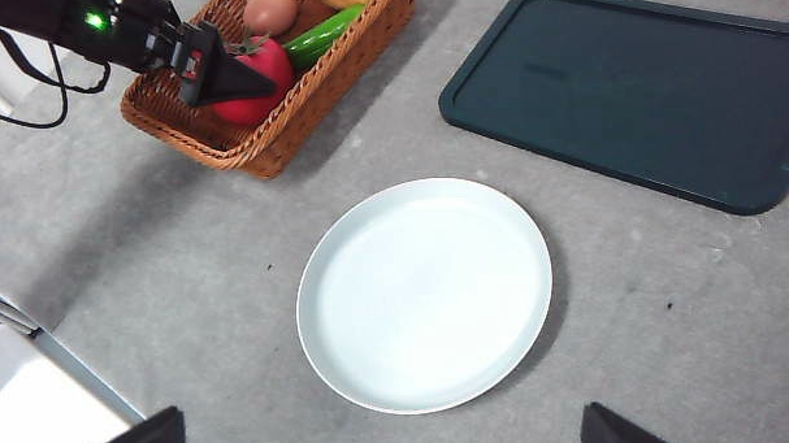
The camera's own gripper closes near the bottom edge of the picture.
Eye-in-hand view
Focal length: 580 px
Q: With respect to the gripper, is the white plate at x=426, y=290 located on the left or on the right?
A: The white plate at x=426, y=290? right.
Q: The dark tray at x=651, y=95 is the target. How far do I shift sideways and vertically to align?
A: Move the gripper 20.1 cm right and 4.3 cm up.
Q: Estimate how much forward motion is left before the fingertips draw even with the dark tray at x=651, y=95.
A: That'd be 35.7 cm.
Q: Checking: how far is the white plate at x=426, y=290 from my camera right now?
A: Depth: 42.7 cm.
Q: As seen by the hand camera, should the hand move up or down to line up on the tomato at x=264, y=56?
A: Up, in the image.
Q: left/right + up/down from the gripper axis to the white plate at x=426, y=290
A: The sideways and vertical offset from the gripper's axis to the white plate at x=426, y=290 is 3.2 cm right and 8.8 cm down.
